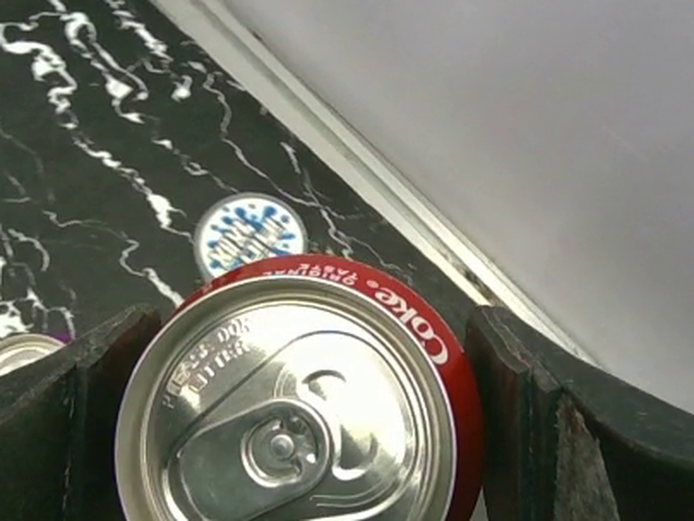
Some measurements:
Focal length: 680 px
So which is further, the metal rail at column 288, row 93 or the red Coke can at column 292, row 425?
The metal rail.
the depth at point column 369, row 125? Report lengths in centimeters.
51.3 cm.
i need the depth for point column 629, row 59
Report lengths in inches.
12.0 in.
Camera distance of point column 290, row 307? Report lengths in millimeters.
118 mm.
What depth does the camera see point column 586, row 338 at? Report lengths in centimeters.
46.4 cm.
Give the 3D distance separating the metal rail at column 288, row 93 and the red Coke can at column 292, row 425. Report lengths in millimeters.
442 mm.
